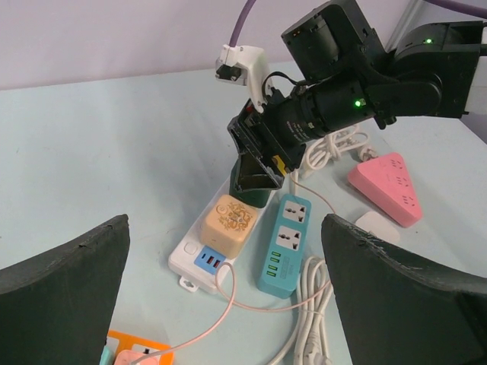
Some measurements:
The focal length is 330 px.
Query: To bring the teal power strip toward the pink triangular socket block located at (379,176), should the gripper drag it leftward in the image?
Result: no
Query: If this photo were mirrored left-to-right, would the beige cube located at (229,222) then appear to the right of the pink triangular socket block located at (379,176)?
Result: yes
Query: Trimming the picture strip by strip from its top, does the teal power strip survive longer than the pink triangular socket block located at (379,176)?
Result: yes
